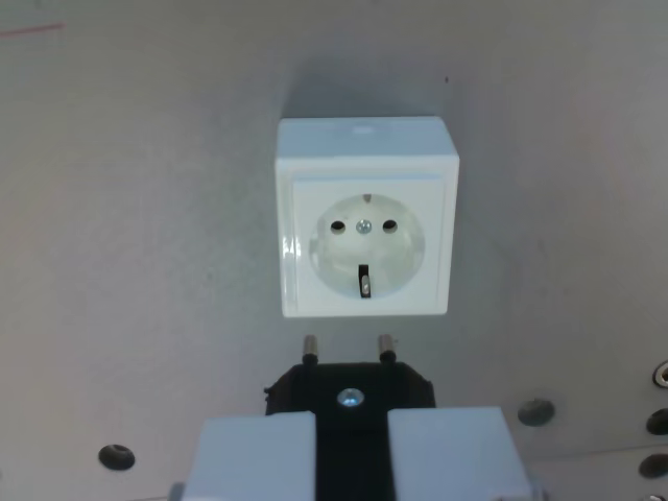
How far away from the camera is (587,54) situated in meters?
0.237

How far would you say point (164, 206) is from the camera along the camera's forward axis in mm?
262

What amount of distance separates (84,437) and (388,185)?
212 millimetres

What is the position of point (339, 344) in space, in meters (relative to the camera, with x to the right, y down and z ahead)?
(0.003, 0.040, 0.293)

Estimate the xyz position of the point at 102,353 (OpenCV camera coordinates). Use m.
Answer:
(-0.106, 0.044, 0.294)

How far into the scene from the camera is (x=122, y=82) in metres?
0.241

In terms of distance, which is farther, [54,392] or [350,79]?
[54,392]

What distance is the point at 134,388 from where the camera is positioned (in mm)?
303

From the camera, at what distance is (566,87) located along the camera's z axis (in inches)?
9.51

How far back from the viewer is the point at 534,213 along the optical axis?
264 mm

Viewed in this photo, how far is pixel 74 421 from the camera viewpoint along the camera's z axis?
0.312 meters

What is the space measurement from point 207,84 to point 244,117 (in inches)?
0.72

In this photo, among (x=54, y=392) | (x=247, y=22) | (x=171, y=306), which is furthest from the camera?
(x=54, y=392)

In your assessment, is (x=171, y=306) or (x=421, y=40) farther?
(x=171, y=306)

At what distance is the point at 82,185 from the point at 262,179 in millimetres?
72

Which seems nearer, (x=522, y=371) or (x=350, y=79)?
(x=350, y=79)

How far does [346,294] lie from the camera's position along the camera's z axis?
8.81 inches

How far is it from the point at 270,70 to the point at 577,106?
118 millimetres

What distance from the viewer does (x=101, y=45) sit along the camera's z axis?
235mm

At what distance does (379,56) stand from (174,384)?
0.176m

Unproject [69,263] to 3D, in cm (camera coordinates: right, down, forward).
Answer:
(-11.3, 0.2, 27.4)

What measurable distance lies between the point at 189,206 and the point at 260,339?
0.071m

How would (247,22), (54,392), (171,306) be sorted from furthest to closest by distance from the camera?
(54,392) → (171,306) → (247,22)
